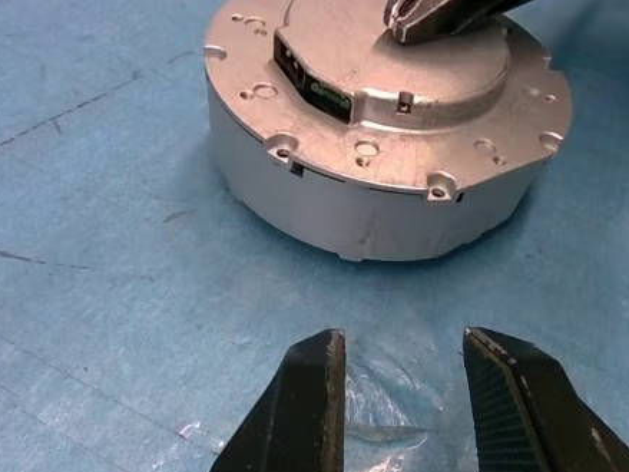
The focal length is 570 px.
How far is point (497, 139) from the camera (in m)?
0.137
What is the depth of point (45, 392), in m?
0.121
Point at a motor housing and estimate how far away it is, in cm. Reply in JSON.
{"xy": [331, 198], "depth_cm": 12.7}
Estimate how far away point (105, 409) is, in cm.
12.1
